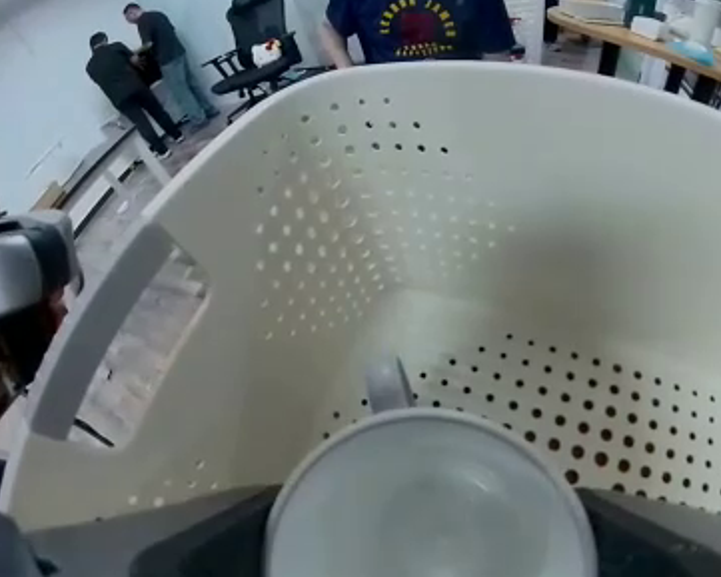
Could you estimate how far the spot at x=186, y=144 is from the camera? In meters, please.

Close to 3.287 m.

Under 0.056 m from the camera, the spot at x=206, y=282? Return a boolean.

False

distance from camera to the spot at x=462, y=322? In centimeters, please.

It's about 18.0 cm away.

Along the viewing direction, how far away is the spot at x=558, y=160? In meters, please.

0.091 m from the camera.

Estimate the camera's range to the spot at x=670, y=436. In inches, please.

About 3.8 in.

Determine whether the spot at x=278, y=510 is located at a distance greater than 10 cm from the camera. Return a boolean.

False

